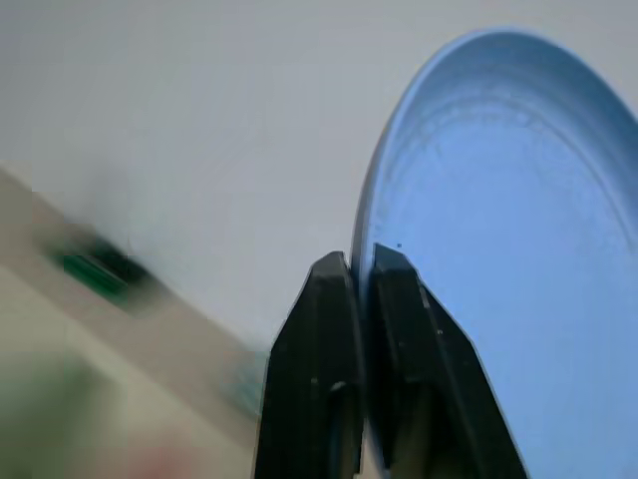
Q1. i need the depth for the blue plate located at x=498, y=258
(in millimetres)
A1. 137 mm

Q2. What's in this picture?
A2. A dark two-fingered gripper is holding a light blue plate by its rim, with a pale surface and some blurry objects behind it.

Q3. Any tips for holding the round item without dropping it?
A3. Keep a firm, even grip on the rim and move slowly so it doesn't tilt or slip out.

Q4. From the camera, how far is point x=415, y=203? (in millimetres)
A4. 125 mm

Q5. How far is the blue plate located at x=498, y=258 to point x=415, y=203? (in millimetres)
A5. 39 mm

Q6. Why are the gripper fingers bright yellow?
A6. They aren't yellow, the gripper fingers are black.

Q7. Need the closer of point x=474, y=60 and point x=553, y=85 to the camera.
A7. point x=474, y=60

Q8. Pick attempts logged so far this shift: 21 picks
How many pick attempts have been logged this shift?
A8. 21 picks have been logged so far this shift.

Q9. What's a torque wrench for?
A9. It tightens a bolt or nut to a set torque so it's neither too loose nor overtightened.

